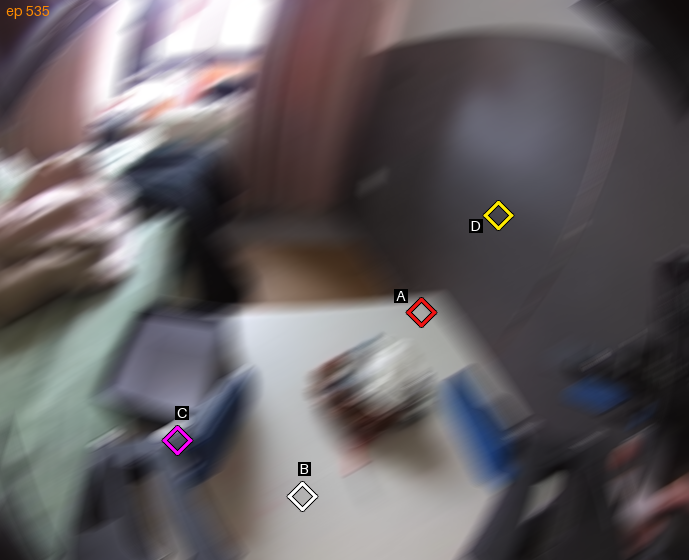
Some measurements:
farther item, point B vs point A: Point A
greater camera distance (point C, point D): Point D
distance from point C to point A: 369 millimeters
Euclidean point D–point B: 758 millimeters
